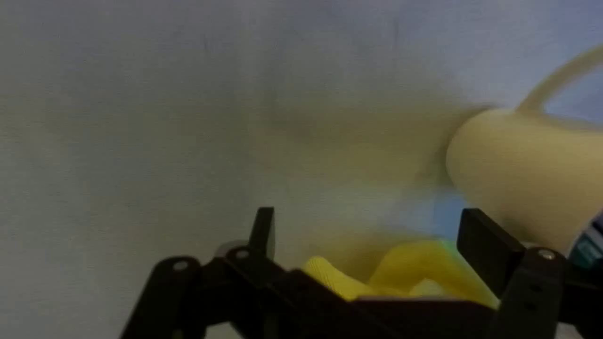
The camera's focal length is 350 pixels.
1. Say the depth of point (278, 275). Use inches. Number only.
3.8
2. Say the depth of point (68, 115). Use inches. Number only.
8.9
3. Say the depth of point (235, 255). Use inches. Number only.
4.5
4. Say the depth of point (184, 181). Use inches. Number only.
9.6
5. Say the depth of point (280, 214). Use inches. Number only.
9.9
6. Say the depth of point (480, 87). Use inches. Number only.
8.3
